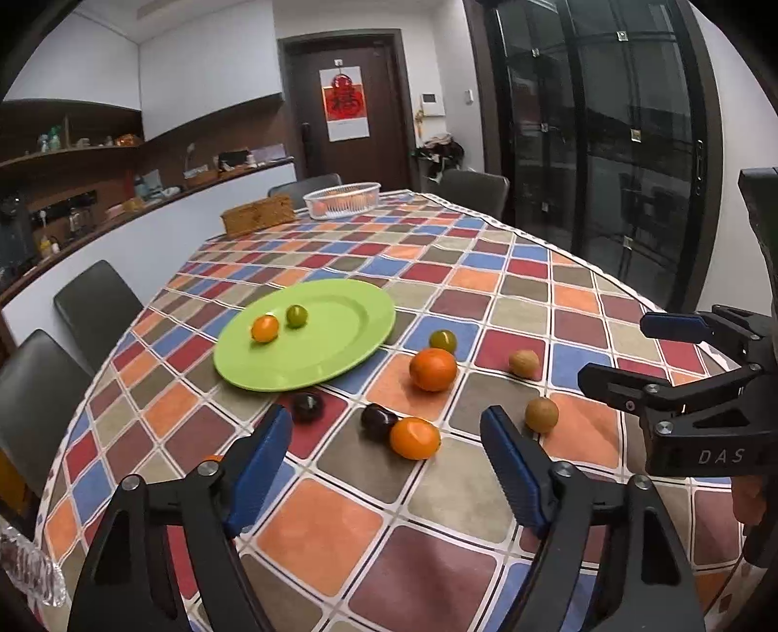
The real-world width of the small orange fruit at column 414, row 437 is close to 1.4 in.
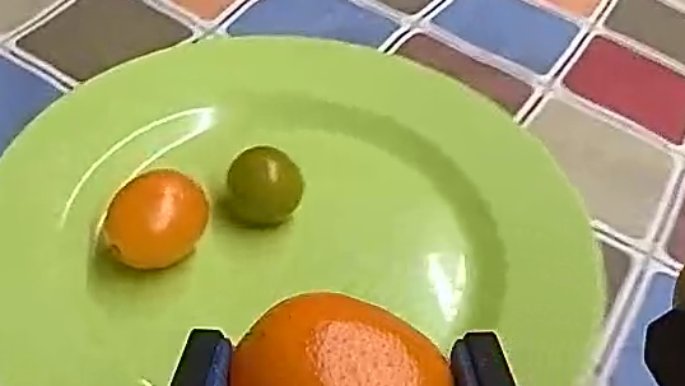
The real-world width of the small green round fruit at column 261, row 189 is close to 1.1 in.
